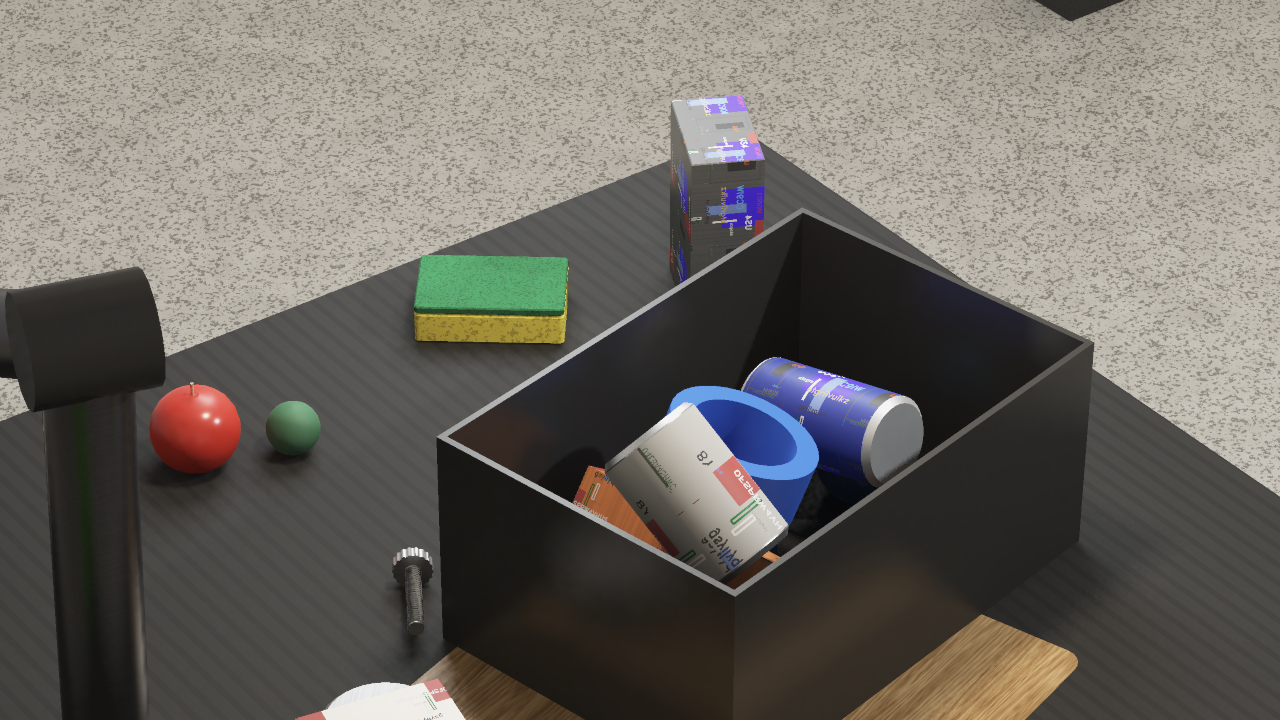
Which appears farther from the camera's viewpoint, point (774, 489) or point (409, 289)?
point (409, 289)

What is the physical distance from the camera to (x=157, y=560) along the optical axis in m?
2.890

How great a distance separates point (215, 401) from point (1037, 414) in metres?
0.598

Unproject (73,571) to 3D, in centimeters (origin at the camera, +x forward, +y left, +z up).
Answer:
(224.5, 31.0, -11.6)

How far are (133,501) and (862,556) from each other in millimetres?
622

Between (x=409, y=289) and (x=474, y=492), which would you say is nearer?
(x=474, y=492)

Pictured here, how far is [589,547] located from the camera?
8.724ft

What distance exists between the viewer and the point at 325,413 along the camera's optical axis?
3.038 m

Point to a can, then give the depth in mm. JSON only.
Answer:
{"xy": [696, 496], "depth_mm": 2661}

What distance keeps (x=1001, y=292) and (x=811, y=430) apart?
6.349 ft

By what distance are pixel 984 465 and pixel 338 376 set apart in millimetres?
560

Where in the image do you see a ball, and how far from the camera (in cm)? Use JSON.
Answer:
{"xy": [293, 428], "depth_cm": 296.9}

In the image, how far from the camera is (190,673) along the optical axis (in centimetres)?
278.6

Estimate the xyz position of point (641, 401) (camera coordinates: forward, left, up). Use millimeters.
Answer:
(2883, -1, -29)

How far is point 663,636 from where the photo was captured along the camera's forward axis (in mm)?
2647

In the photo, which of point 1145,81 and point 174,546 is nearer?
point 174,546

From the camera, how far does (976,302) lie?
9.409 feet

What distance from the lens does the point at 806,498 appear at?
2945 mm

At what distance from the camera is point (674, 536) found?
8.764ft
